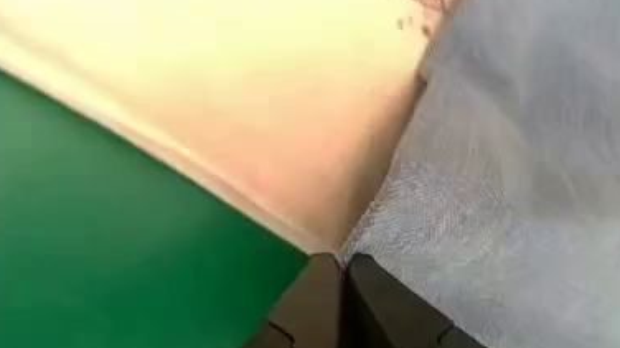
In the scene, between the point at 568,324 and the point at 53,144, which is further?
the point at 568,324

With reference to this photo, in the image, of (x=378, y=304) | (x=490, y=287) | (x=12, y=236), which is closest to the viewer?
(x=378, y=304)

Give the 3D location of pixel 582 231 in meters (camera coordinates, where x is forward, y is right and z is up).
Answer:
(0.165, 0.082, -0.017)

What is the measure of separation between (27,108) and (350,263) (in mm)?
82

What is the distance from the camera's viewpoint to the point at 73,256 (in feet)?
0.399

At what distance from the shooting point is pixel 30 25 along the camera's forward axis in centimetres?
11.8

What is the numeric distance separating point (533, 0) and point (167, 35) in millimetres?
106

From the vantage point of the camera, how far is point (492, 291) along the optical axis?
0.501 feet

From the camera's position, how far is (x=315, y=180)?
0.144m

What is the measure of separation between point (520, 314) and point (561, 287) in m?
0.017

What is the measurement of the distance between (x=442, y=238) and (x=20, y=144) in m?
0.109

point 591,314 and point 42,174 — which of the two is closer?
point 42,174

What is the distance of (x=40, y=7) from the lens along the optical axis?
0.387ft

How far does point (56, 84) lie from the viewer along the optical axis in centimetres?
12.0

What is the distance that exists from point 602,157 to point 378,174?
7.3 centimetres

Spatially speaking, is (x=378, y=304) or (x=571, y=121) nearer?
(x=378, y=304)

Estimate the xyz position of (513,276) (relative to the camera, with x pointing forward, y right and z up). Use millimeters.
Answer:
(155, 58, -29)

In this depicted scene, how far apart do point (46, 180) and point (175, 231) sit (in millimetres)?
33

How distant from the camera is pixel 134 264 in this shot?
12.8 cm

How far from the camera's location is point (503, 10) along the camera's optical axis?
6.21 inches

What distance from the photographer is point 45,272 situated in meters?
0.118

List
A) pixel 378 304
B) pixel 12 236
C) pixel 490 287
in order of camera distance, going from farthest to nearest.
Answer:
1. pixel 490 287
2. pixel 12 236
3. pixel 378 304

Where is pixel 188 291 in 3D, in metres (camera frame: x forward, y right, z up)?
(0.133, -0.031, -0.030)
